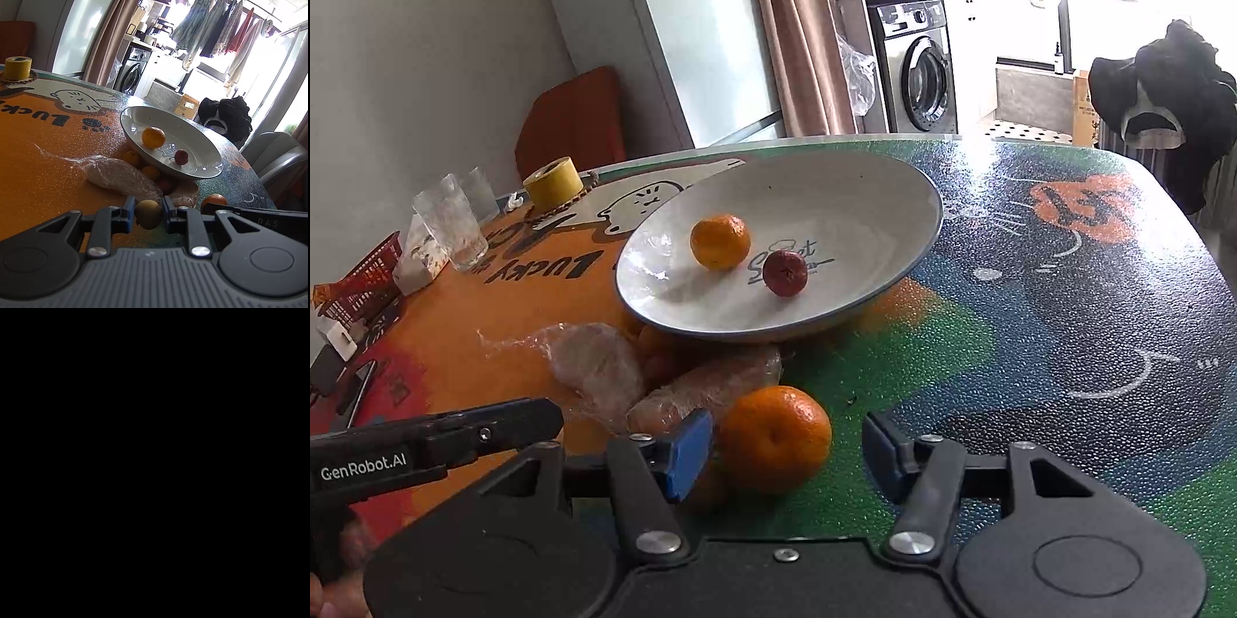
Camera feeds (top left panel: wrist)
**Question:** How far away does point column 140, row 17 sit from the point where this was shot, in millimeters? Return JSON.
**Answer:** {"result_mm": 1326}

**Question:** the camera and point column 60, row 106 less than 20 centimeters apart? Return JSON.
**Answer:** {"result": false}

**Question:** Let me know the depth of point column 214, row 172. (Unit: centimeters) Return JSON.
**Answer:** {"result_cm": 28.4}

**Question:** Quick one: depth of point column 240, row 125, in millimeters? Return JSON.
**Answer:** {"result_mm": 1149}

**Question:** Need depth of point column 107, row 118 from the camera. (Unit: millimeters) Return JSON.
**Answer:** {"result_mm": 341}

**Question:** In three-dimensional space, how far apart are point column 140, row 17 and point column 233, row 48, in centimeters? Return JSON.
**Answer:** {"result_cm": 110.4}

